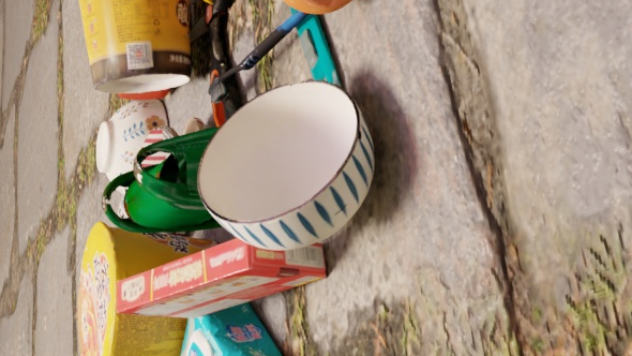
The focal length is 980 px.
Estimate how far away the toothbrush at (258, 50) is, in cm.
77.8
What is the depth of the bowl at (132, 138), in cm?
108.9
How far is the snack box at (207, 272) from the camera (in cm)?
71.3
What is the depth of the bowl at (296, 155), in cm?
64.1
